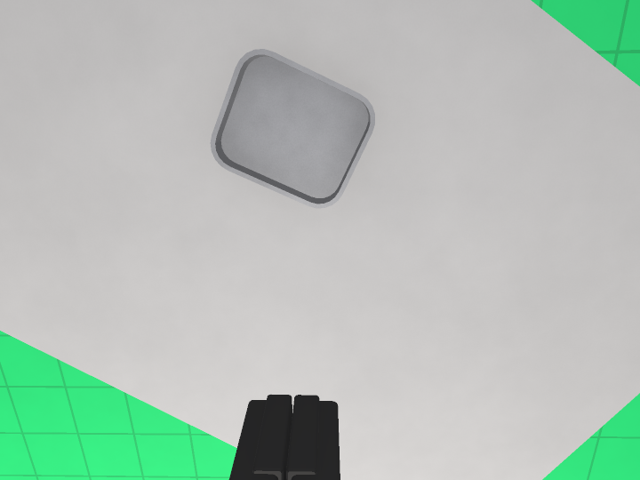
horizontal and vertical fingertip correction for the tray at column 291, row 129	14 mm left, 79 mm up
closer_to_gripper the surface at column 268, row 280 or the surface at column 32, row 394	The surface at column 268, row 280
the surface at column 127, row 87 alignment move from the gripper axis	120 mm left, 105 mm up
